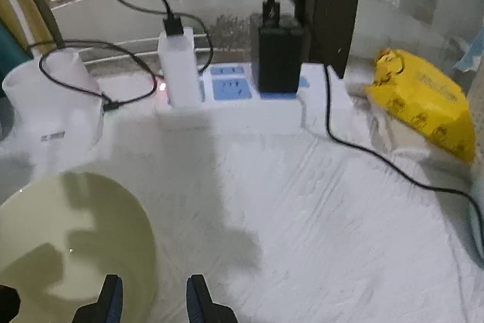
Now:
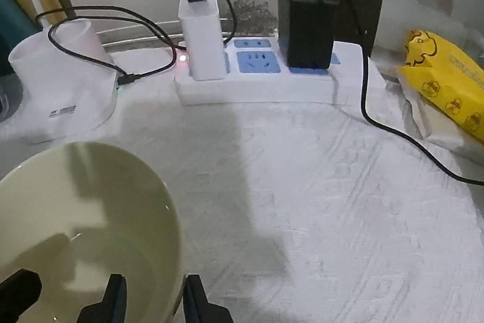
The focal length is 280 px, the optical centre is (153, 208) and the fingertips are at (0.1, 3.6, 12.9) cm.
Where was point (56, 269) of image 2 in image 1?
[49, 282]
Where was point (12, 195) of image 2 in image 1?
[12, 216]
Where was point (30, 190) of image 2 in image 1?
[28, 212]
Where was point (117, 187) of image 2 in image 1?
[105, 209]
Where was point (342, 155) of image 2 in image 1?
[309, 173]
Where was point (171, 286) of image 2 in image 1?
[152, 295]
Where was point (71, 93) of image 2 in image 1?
[60, 120]
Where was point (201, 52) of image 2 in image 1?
[178, 83]
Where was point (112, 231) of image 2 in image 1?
[101, 249]
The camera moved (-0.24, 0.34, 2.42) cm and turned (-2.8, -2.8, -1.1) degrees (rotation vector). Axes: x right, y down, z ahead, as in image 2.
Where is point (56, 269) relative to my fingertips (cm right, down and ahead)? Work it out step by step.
Same point in image 1: (49, 282)
Lens distortion: too large to triangulate
Depth by eye ≈ 17.1 cm
Right of the camera ≈ -6.3 cm
Down from the camera ≈ 4.0 cm
Offset = (right, down, depth) − fingertips = (-6.3, 4.0, 17.1) − (0.1, 3.6, 12.9) = (-6.4, 0.4, 4.2) cm
Between the fingers? no
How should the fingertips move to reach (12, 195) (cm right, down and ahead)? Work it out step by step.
Same point in image 1: (12, 216)
Lens distortion: large, but it has little effect on this depth
Corrected for the turn = (12, 216) rotated by (2.8, 2.8, 1.1) degrees = (29, 200)
Disparity in x = 29 − 12 = 17 px
Pixels from centre = 29 − 153 = -124 px
Depth = (focal length × move right − pixels from centre × move ahead) ÷ disparity = (280 × (-0.24) − (-124) × 2.42) ÷ 17 = (-67.2 − (-300.08)) ÷ 17 = 232.88 ÷ 17 = 13.7 cm
Right of the camera ≈ -7.6 cm
Down from the camera ≈ -0.7 cm
Offset = (right, down, depth) − fingertips = (-7.6, -0.7, 13.7) − (0.1, 3.6, 12.9) = (-7.7, -4.3, 0.8) cm
Between the fingers? no
